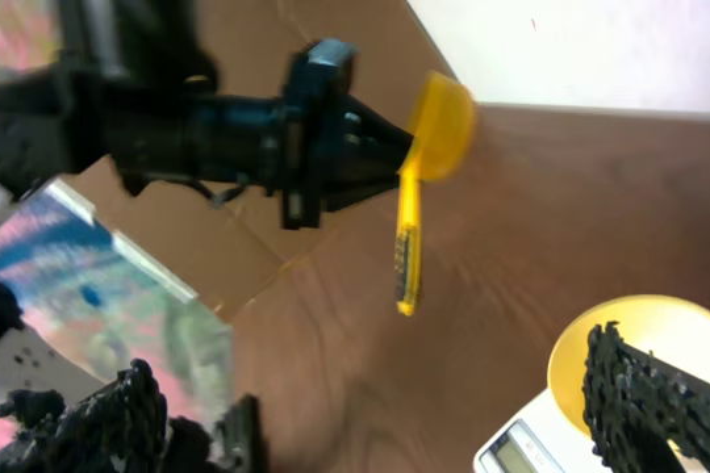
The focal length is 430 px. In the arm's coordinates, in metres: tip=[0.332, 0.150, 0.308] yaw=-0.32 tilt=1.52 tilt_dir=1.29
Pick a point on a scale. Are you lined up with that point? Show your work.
Scale: pixel (541, 444)
Going straight down, the gripper lands: below the image
Gap right in the image ≈ -0.021 m
Gap up in the image ≈ 0.164 m
Image right, in the arm's axes = (cos(yaw), sin(yaw)) = (cos(-0.32), sin(-0.32)) = (0.949, -0.315)
Image up, in the arm's axes = (-sin(yaw), cos(yaw)) = (0.315, 0.949)
Move = gap right × image right + gap up × image up = -0.021 × (0.949, -0.315) + 0.164 × (0.315, 0.949) = (0.032, 0.162) m
Goal = tip + move = (0.332, 0.150) + (0.032, 0.162) = (0.364, 0.312) m
Length of the move = √(0.032² + 0.162²) = 0.165 m
Lined up (within 0.02 m)? 0.165 ≥ 0.02, so no
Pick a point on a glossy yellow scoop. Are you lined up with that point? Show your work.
Glossy yellow scoop: pixel (445, 112)
Going straight down, the gripper lands: below the image
Gap right in the image ≈ 0.052 m
Gap up in the image ≈ 0.186 m
Image right, in the arm's axes = (cos(yaw), sin(yaw)) = (cos(-0.32), sin(-0.32)) = (0.949, -0.315)
Image up, in the arm's axes = (-sin(yaw), cos(yaw)) = (0.315, 0.949)
Move = gap right × image right + gap up × image up = 0.052 × (0.949, -0.315) + 0.186 × (0.315, 0.949) = (0.108, 0.160) m
Goal = tip + move = (0.332, 0.150) + (0.108, 0.160) = (0.440, 0.310) m
Length of the move = √(0.108² + 0.160²) = 0.193 m
Lined up (within 0.02 m)? 0.193 ≥ 0.02, so no
